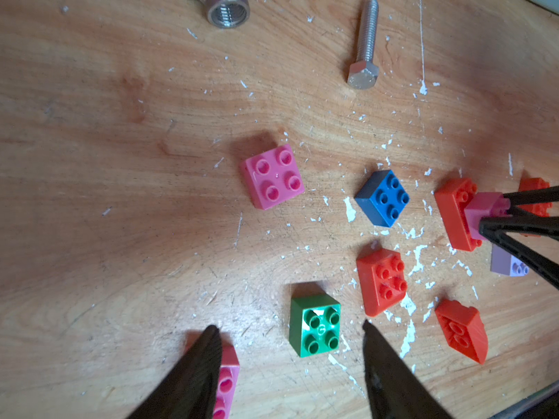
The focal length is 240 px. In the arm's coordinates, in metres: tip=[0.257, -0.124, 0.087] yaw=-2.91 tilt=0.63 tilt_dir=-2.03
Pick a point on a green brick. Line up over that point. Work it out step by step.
Green brick: pixel (314, 326)
Going straight down, the gripper lands at: (242, 282)
Gap right in the picture: about 0.044 m
Gap up in the picture: about -0.028 m
Picture right, in the arm's axes = (cos(yaw), sin(yaw)) = (cos(-2.91), sin(-2.91)) = (-0.973, -0.230)
Picture up, in the arm's axes = (-sin(yaw), cos(yaw)) = (0.230, -0.973)
Move = gap right * picture right + gap up * picture up = 0.044 * (-0.973, -0.230) + (-0.028) * (0.230, -0.973) = (-0.049, 0.017) m
New position = tip + move = (0.257, -0.124) + (-0.049, 0.017) = (0.208, -0.107) m
Distance to move = sqrt((-0.049)^2 + 0.017^2) = 0.052 m
Lined up to begin with (within 0.02 m)? 0.052 >= 0.02, so no
